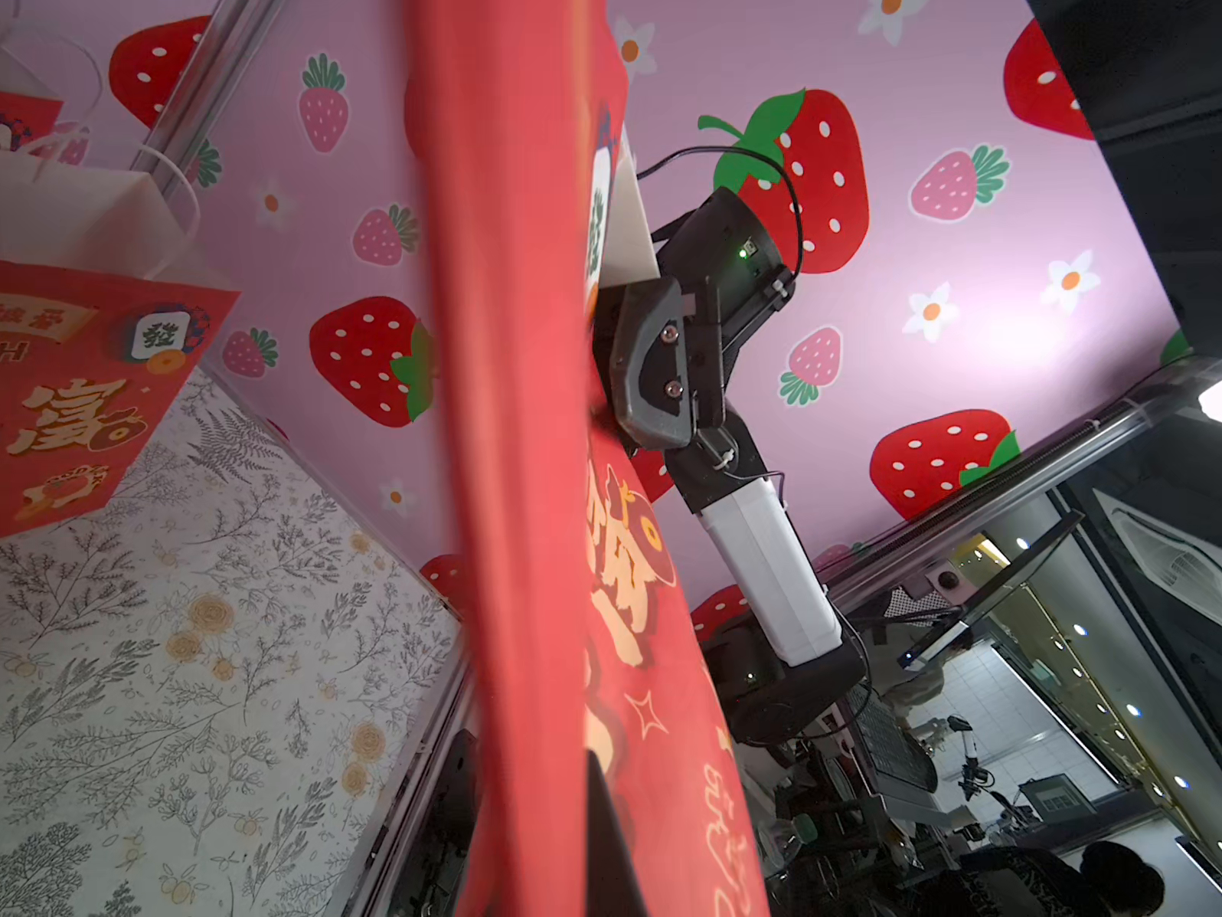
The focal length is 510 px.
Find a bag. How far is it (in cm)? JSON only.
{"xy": [29, 356], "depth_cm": 31.0}
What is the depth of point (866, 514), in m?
0.683
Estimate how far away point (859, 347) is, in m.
0.613
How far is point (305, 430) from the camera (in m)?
0.755
